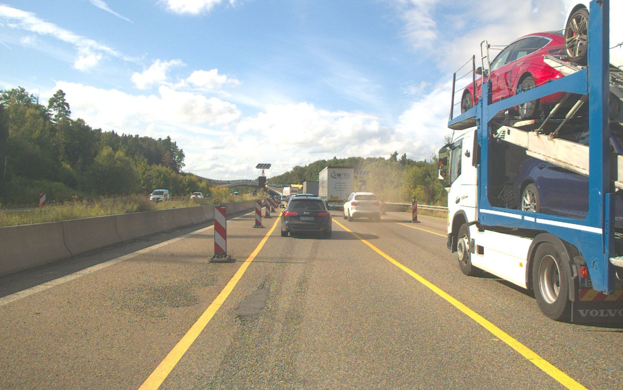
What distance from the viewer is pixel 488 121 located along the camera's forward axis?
9.23 metres

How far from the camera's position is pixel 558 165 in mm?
7463

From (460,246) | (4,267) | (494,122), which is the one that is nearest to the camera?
(494,122)

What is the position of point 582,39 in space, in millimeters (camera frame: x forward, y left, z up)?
(6820, -3411, 1862)

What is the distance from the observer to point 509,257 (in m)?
8.32

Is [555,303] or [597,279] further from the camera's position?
[555,303]

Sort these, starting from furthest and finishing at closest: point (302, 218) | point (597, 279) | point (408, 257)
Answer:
point (302, 218) > point (408, 257) > point (597, 279)

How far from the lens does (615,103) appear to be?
5508 mm

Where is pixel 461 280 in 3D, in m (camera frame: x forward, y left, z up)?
(10.05, -2.76, -1.50)

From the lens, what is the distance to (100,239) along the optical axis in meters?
14.5

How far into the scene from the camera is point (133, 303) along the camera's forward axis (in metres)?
7.54

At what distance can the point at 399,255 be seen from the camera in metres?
14.0

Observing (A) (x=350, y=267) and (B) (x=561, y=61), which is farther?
(A) (x=350, y=267)

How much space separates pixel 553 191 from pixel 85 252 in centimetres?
1061

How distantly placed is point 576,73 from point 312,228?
43.5 feet

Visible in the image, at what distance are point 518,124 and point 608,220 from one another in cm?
292

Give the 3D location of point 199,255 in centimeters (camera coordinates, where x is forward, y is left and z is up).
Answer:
(1344, 277, -142)

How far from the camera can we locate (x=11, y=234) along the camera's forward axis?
10.4 metres

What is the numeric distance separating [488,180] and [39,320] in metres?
6.97

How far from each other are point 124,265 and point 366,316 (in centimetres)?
659

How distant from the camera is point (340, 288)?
8924 millimetres

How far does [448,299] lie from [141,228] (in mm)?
12845

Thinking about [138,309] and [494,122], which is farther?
[494,122]
